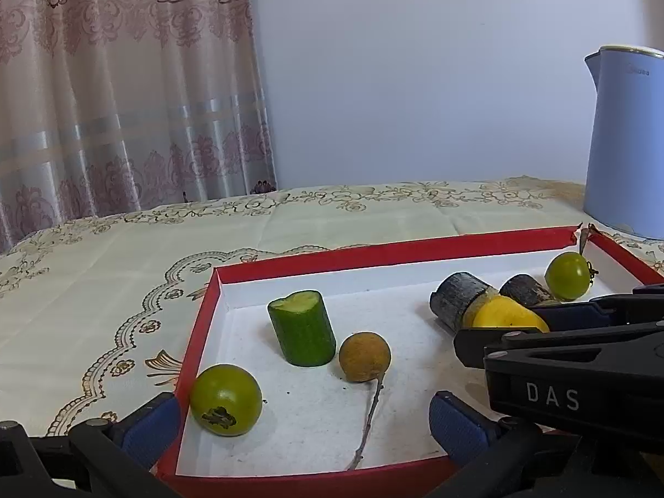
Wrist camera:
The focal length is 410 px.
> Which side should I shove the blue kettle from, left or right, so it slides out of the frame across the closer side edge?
Left.
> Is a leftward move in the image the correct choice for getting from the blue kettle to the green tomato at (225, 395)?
Yes.
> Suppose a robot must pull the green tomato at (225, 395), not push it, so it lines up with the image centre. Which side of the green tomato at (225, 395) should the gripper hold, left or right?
Right.
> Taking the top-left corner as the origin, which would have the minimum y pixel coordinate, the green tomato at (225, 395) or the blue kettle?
The blue kettle.
